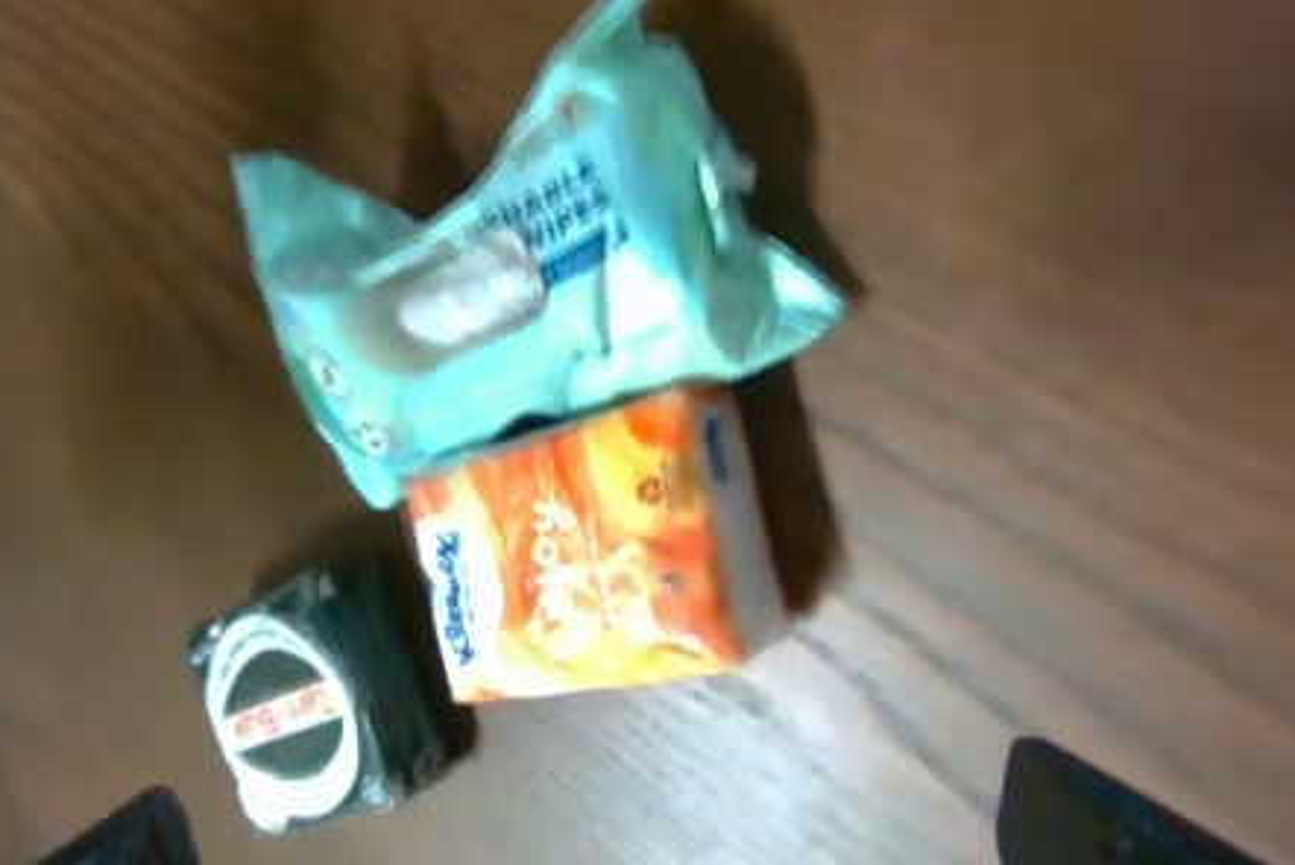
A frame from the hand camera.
Actual length of the orange box at x=593, y=573, please. [mm] Tell me briefly. -> About 74mm.
Can I get the width of the orange box at x=593, y=573? [mm] Tell me briefly. -> Somewhere near 53mm.
ok so the green round-label Zam-Buk tin at x=312, y=719 and the teal wipes pack at x=517, y=268, which one is further away from the camera in this shot
Answer in a sentence. -> The more distant is the green round-label Zam-Buk tin.
